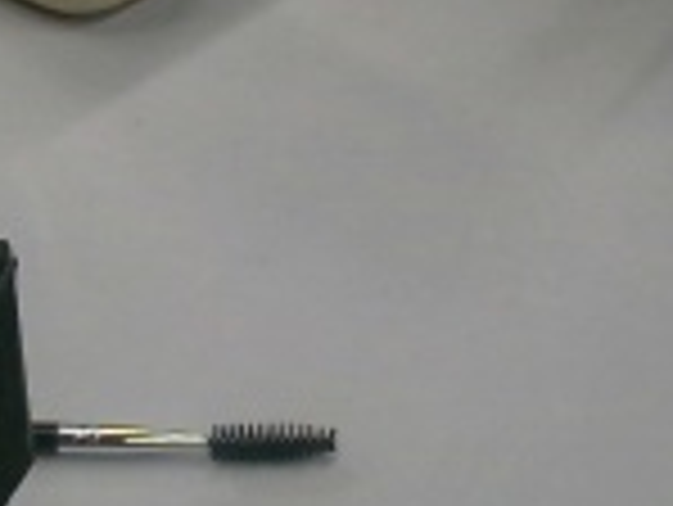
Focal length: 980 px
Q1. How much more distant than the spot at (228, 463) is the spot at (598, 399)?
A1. Around 3.6 centimeters deeper.

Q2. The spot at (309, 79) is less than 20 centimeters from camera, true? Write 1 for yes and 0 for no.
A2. 0

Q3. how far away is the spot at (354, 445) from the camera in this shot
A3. The spot at (354, 445) sits about 21.4 centimeters away.

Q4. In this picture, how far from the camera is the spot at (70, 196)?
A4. The depth is 25.6 centimeters.

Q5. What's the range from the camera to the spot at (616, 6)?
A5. Approximately 40.7 centimeters.

